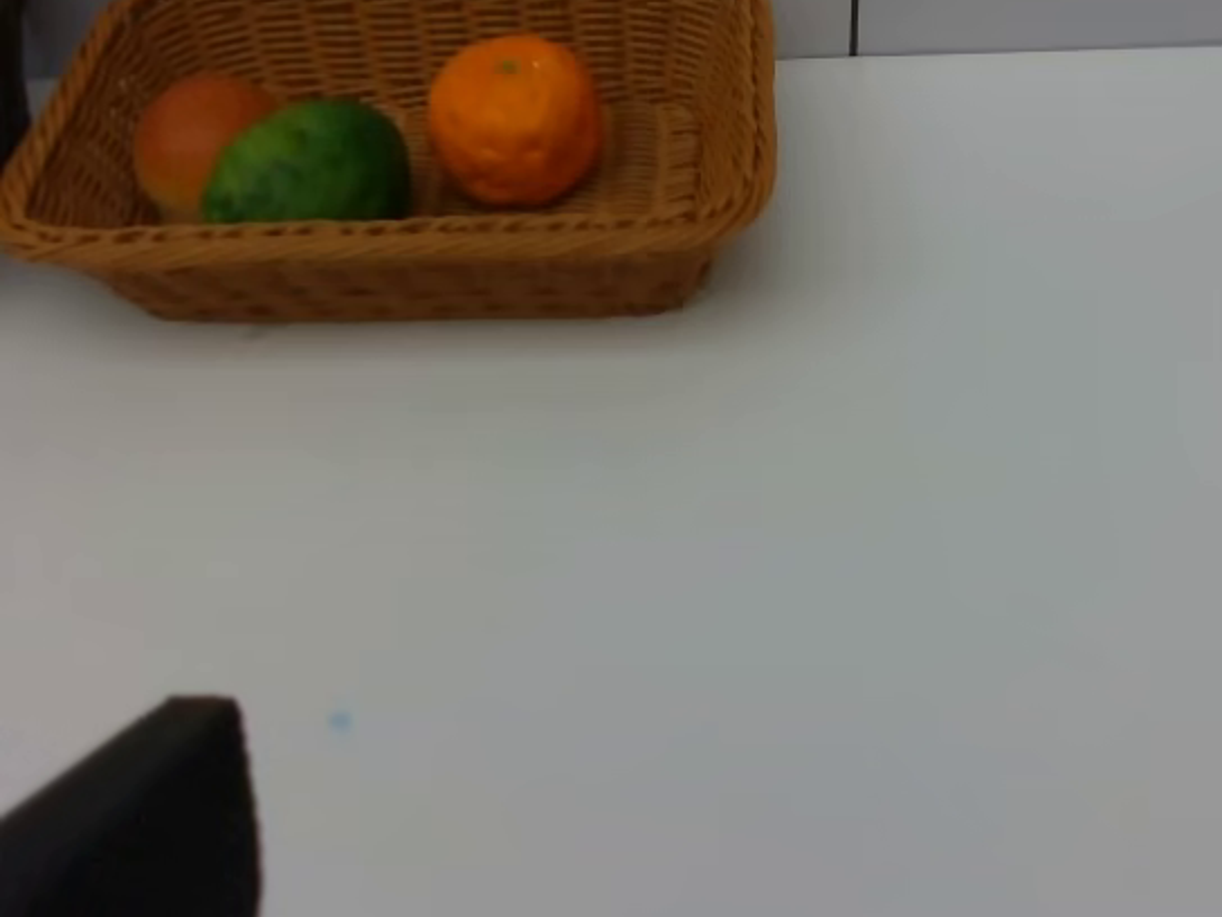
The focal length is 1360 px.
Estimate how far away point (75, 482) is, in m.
0.501
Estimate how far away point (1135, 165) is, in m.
0.606
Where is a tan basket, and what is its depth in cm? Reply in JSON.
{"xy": [430, 264], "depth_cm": 50.8}
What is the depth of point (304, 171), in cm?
52.4
